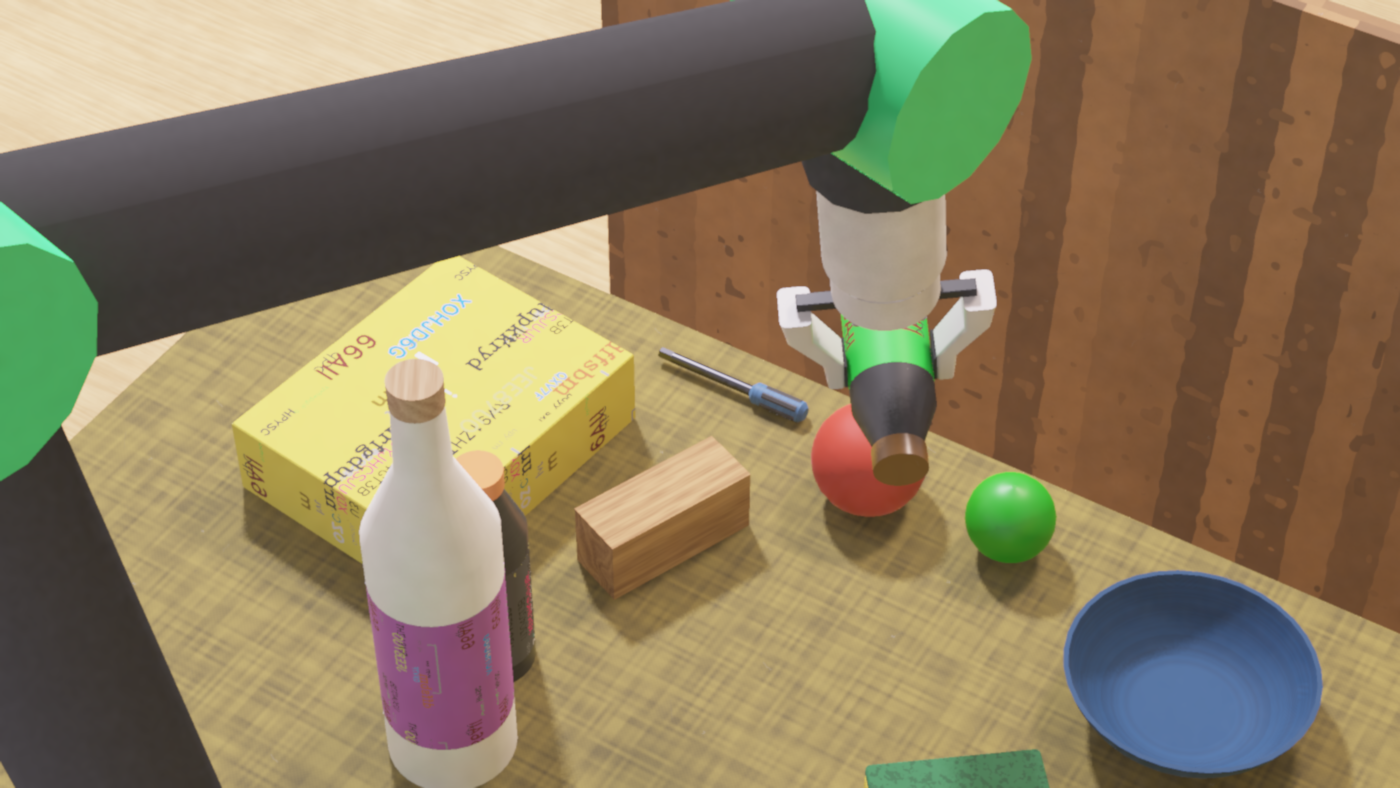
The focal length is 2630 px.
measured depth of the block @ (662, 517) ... 1.61 m
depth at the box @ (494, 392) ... 1.67 m
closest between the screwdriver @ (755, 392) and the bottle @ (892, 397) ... the bottle
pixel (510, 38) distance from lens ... 3.05 m
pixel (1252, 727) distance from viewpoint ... 1.55 m
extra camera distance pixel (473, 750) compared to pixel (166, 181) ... 0.58 m
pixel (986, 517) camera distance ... 1.61 m
